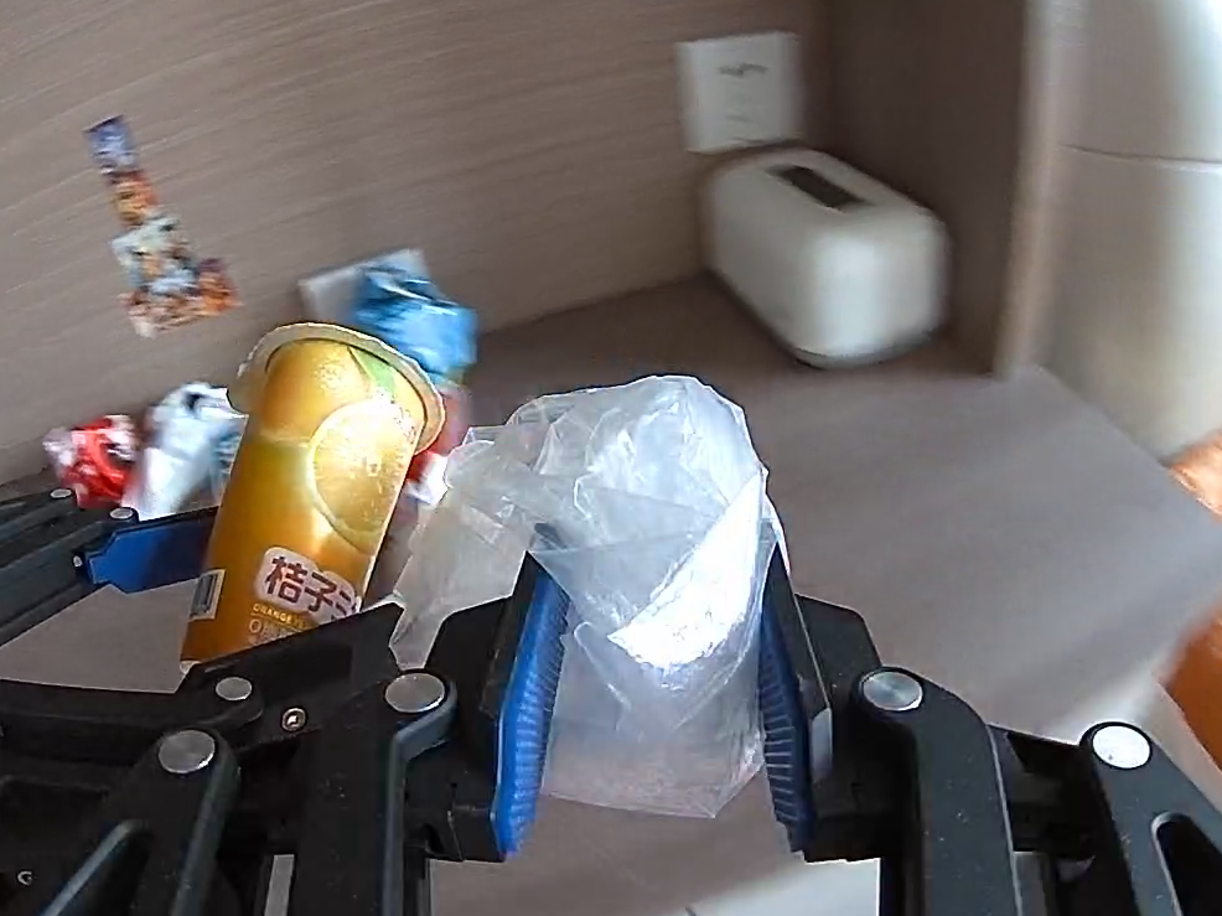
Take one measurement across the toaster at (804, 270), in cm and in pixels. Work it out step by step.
True span ≈ 12.4 cm
Edge pixels: (758, 317), (888, 187)
Span in pixels = √((888 - 758)² + (317 - 187)²) = 184 px
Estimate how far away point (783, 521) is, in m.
0.384
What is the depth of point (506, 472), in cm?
12.3
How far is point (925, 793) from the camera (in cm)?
6.1
